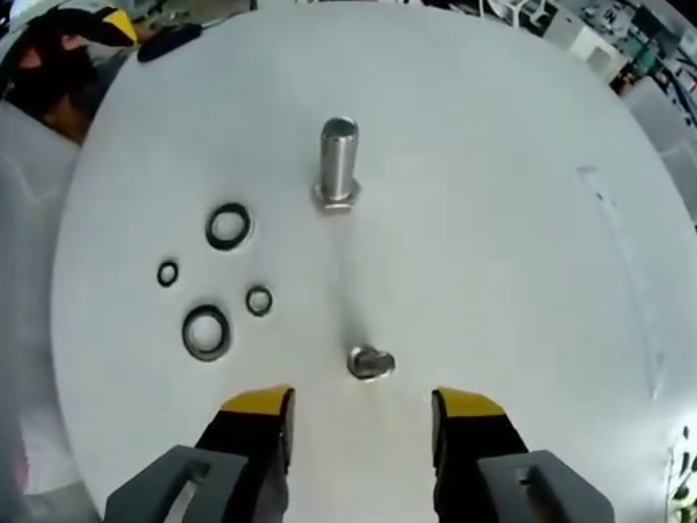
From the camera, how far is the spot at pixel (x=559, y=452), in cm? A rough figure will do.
14 cm
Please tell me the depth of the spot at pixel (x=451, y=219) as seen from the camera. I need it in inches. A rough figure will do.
8 in
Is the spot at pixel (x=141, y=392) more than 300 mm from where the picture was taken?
no
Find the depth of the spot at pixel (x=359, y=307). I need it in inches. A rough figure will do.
7 in
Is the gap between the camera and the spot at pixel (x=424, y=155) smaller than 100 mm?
no
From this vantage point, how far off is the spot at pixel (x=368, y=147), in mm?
212 mm
